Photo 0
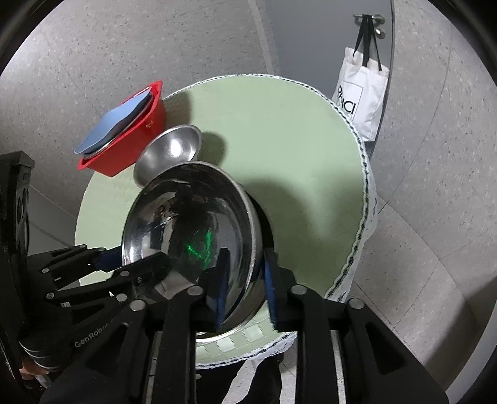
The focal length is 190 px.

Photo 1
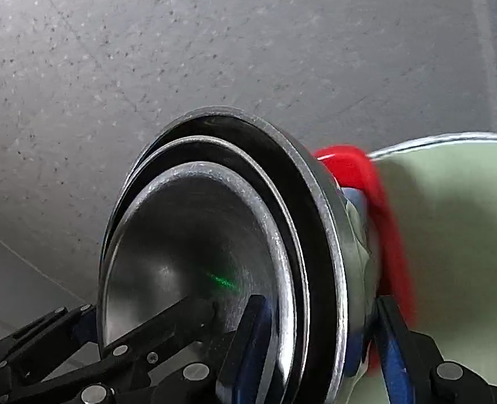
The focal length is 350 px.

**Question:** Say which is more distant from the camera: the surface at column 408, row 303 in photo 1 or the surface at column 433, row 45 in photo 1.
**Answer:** the surface at column 433, row 45 in photo 1

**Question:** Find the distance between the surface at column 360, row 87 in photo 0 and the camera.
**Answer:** about 59.0 centimeters

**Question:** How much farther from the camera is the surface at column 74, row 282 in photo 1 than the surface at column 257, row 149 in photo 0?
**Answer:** 99.4 centimeters

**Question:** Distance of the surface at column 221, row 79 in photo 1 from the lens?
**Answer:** about 98.1 centimeters

